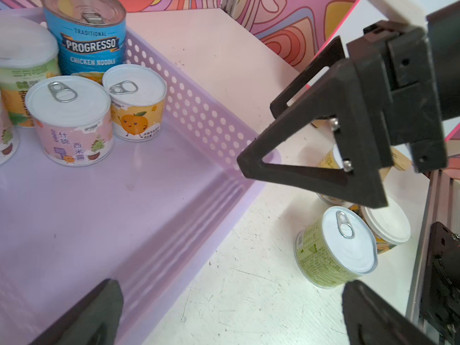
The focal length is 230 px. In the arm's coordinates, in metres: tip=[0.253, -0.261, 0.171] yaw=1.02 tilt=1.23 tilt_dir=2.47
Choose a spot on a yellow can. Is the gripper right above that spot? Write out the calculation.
Yellow can: pixel (335, 245)
Going straight down, the gripper lands at: (174, 343)
Gap right in the picture: about 0.153 m
Gap up in the picture: about 0.081 m
Picture right, in the arm's axes = (cos(yaw), sin(yaw)) = (cos(1.02), sin(1.02)) = (0.523, 0.852)
Picture up, in the arm's axes = (-sin(yaw), cos(yaw)) = (-0.852, 0.523)
Move = gap right * picture right + gap up * picture up = 0.153 * (0.523, 0.852) + 0.081 * (-0.852, 0.523) = (0.011, 0.173) m
Goal = tip + move = (0.253, -0.261) + (0.011, 0.173) = (0.264, -0.088) m
Distance to move = sqrt(0.011^2 + 0.173^2) = 0.173 m
Lined up (within 0.02 m)? 0.173 >= 0.02, so no
